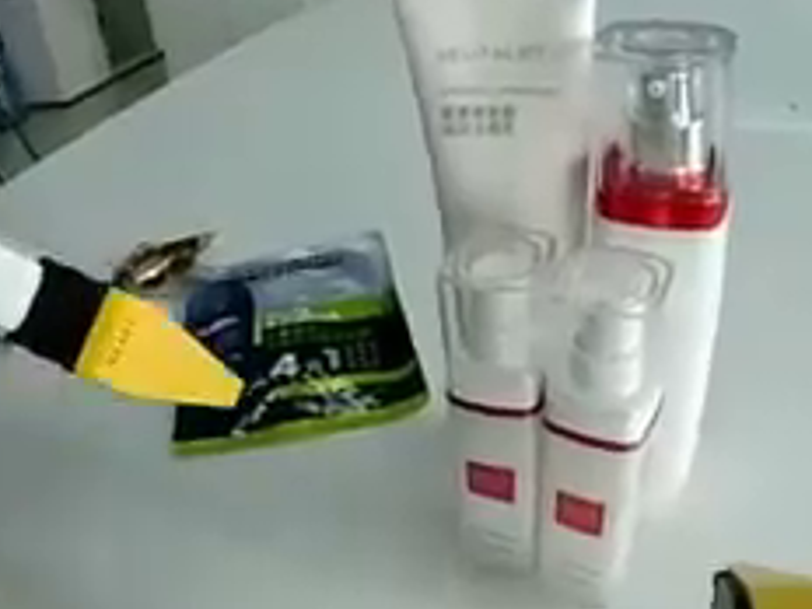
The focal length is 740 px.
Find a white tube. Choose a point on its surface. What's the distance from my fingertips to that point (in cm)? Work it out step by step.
Where the fingertips would meet: pixel (391, 562), depth ≈ 12.8 cm
White tube: pixel (495, 29), depth ≈ 19.3 cm
Ahead = object depth − fingertip depth = 19.3 − 12.8 = 6.5 cm
Right of the fingertips ≈ 3.4 cm
Down from the fingertips ≈ -12.0 cm
Distance = √(ahead² + right² + down²) = √(6.5² + 3.4² + (-12.0)²) = 14.1 cm
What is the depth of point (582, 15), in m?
0.18
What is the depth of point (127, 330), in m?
0.20
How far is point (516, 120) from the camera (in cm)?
20.2
